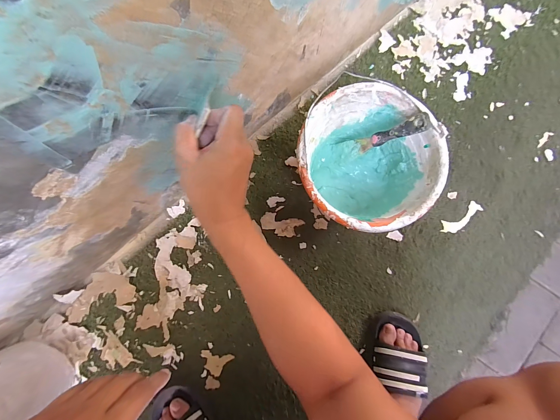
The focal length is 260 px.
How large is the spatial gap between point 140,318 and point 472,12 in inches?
41.67

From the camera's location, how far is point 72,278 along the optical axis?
515 millimetres

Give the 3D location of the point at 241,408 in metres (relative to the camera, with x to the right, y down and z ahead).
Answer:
(-0.078, 0.407, 0.529)

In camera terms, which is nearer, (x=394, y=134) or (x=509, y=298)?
(x=394, y=134)

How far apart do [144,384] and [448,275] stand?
58.2 centimetres

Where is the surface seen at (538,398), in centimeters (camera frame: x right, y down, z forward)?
(20.9, 15.2, 20.8)

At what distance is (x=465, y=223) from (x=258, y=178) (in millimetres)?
463

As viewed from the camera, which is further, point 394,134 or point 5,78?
point 394,134

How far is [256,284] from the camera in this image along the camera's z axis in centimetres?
28.5

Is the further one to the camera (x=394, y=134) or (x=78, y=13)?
(x=394, y=134)

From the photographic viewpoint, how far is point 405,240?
56.1cm

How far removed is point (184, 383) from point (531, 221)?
0.832 metres

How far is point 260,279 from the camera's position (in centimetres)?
28.3

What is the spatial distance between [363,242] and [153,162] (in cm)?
43.4

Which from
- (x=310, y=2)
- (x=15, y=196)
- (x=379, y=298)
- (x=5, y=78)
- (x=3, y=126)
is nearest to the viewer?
(x=5, y=78)

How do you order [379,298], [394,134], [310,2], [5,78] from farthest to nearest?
1. [379,298]
2. [394,134]
3. [310,2]
4. [5,78]

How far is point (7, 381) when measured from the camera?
0.414 m

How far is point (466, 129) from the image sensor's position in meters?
0.598

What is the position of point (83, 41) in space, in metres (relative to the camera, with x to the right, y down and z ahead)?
(-0.152, -0.131, 0.199)

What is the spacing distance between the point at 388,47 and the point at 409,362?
2.249ft

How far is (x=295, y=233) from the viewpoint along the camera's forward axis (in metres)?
0.550

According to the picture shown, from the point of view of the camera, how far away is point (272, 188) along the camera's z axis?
1.841ft

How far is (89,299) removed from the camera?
0.540 m
